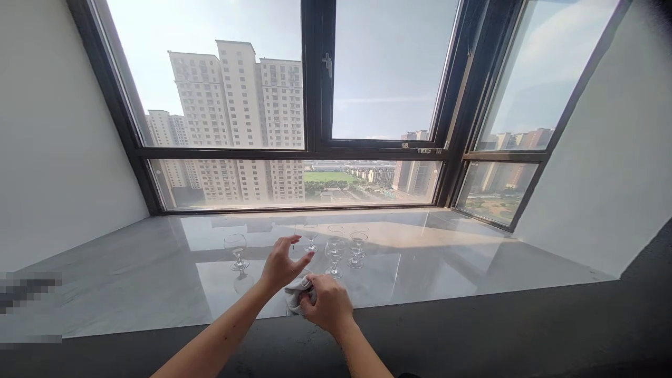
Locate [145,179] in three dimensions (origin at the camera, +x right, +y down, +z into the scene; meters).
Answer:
(-1.023, -0.066, 0.796)

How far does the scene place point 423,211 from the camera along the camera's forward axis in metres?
1.170

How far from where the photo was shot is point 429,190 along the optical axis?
4.078 ft

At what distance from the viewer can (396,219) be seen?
3.419 feet

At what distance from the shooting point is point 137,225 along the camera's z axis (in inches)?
29.61

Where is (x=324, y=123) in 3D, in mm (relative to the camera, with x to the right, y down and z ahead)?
(-65, -452, 851)

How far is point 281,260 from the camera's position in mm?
337

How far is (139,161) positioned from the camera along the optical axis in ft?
2.488

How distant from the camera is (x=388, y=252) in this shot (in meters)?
0.609

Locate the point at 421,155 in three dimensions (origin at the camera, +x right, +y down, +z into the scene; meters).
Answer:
(0.522, -0.273, 1.055)

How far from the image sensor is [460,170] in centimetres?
107.3

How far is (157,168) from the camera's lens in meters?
0.825
